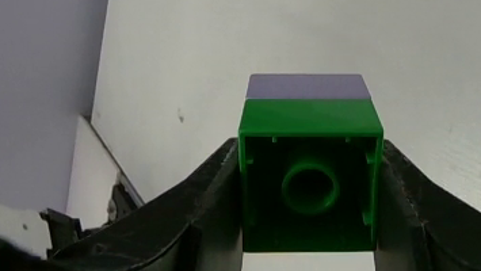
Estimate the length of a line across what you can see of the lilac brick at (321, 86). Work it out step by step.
True span ≈ 3.1 cm
Edge pixels: (248, 86), (365, 86)
Span in pixels = 365 - 248 = 117 px
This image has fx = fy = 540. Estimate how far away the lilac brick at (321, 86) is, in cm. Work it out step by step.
Depth = focal length × true span / span in pixels = 540 × 3.1 / 117 = 14.3 cm
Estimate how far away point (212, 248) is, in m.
0.10
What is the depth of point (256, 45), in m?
0.47
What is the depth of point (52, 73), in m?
0.81
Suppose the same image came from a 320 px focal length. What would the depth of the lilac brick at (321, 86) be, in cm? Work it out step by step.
Depth = focal length × true span / span in pixels = 320 × 3.1 / 117 = 8.5 cm
